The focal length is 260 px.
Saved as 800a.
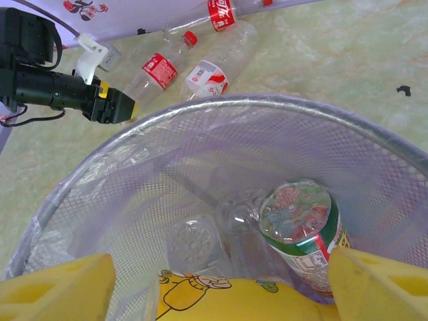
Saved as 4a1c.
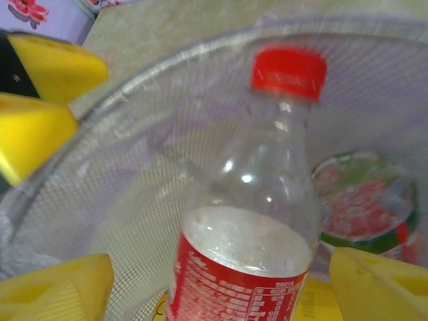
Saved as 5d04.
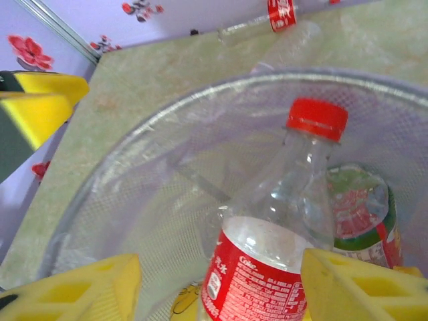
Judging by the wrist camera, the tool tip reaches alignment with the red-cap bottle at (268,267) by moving down.
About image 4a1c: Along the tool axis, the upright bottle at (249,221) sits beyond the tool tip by 1 centimeter.
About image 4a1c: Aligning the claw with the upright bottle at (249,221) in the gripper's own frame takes 1 centimeter to the right and 1 centimeter up.
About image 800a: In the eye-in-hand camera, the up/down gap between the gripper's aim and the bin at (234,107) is 4 centimeters up.
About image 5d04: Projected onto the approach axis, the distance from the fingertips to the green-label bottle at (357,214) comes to 7 centimeters.
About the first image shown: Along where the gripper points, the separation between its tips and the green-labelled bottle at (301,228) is 8 centimeters.
